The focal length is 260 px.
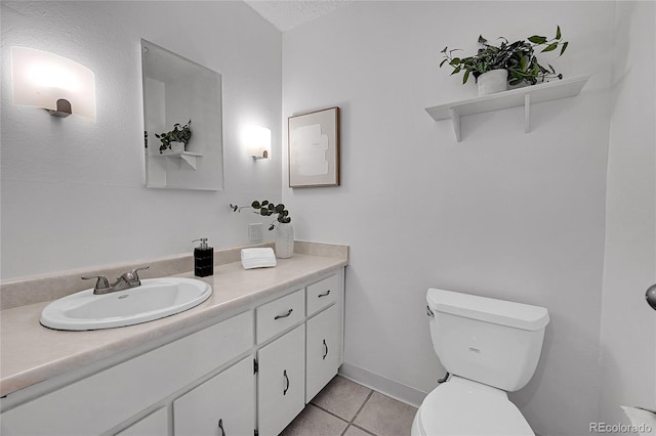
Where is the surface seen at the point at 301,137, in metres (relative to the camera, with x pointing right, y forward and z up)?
(-0.19, 1.88, 0.58)

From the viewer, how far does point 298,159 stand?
6.24 ft

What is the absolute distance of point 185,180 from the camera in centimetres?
138

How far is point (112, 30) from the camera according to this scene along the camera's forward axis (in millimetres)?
1107

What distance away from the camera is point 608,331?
3.44 ft

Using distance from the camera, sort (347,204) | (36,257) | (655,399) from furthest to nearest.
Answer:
(347,204), (36,257), (655,399)

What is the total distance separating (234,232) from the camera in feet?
5.47

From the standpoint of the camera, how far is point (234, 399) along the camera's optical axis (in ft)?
3.30

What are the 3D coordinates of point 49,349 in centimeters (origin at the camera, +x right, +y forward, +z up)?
(-68, 63, -32)

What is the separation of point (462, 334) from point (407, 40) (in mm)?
1603

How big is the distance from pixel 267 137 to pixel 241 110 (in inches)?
9.4

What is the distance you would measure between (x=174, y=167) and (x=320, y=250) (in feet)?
3.34

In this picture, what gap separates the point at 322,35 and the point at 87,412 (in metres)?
2.18

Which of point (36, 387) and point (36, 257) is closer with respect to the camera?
point (36, 387)

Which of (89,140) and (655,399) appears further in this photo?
(89,140)

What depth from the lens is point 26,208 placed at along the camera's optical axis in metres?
0.91

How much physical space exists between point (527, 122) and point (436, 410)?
4.16 feet

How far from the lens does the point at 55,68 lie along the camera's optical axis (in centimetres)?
94

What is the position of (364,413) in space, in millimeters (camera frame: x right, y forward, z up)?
(206, 1473, -1111)

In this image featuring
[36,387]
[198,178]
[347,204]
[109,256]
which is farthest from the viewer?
[347,204]

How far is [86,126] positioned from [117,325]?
32.4 inches

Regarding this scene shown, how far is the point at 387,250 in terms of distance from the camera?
161cm

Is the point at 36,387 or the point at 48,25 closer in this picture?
the point at 36,387
